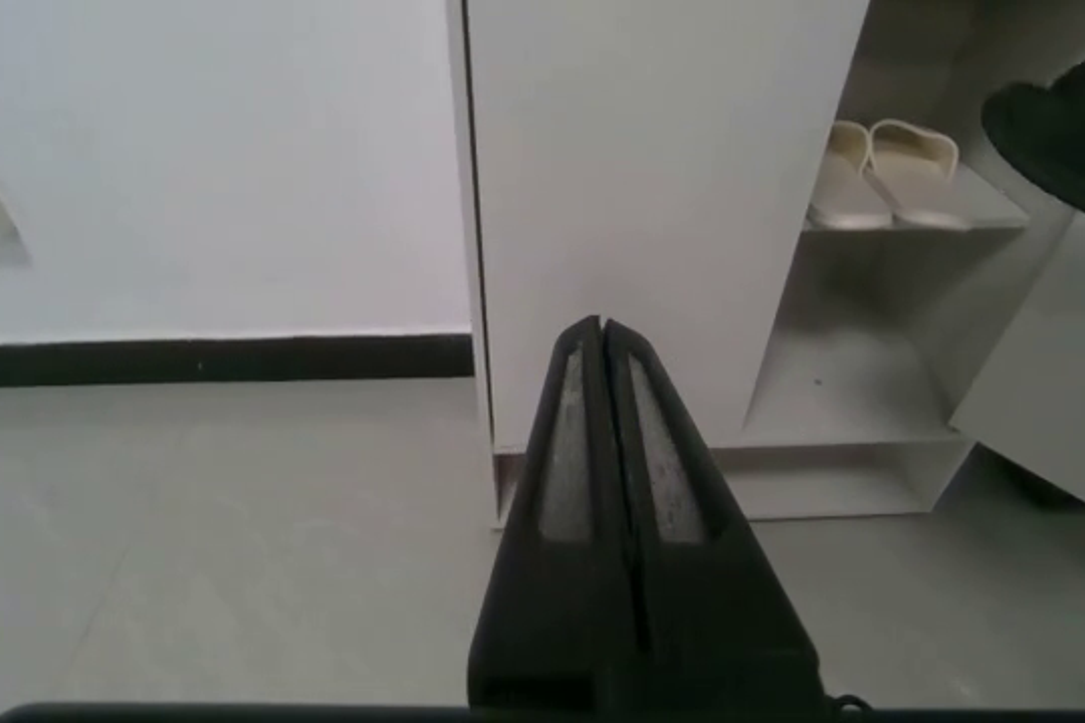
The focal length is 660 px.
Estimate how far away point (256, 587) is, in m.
0.740
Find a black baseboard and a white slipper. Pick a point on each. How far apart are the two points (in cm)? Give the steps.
Black baseboard: at (306, 358), depth ~ 94.0 cm
White slipper: at (915, 151), depth ~ 67.2 cm
Difference across the image ~ 74.9 cm
Depth difference = 94.0 - 67.2 = 26.8 cm
Total distance = sqrt(difference across the image**2 + depth difference**2) = sqrt(74.9**2 + 26.8**2) = 79.6 cm
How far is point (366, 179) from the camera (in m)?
0.786
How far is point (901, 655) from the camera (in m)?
0.706
